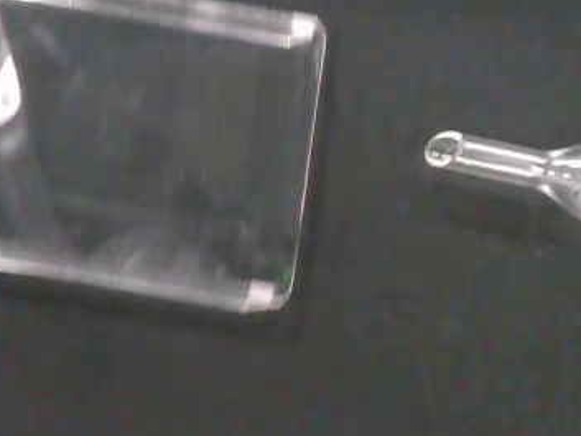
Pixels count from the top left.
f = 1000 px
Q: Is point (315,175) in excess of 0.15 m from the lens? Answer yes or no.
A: Yes
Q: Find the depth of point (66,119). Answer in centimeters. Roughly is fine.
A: It's 31 cm away.
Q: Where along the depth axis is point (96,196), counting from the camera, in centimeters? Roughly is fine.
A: Maybe 30 cm.
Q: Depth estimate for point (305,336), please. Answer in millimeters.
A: Maybe 297 mm.
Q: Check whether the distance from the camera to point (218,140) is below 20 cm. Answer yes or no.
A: No
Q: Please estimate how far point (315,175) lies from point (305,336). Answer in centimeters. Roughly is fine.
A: Estimated: 5 cm.
